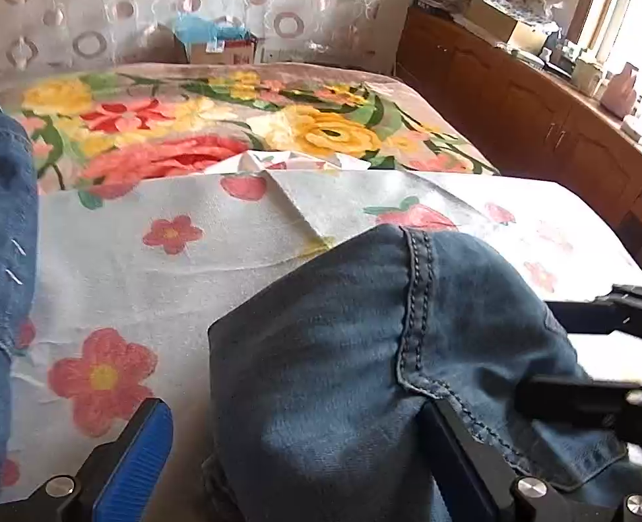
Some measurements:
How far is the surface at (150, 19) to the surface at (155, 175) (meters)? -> I get 1.319 m.
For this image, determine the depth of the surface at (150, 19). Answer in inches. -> About 58.8 in from the camera.
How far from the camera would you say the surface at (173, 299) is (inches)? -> 8.4 in.
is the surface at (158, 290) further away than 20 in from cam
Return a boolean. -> False
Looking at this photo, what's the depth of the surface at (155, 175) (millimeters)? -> I'd estimate 692 mm.
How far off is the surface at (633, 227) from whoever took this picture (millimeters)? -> I'd say 1105 mm.
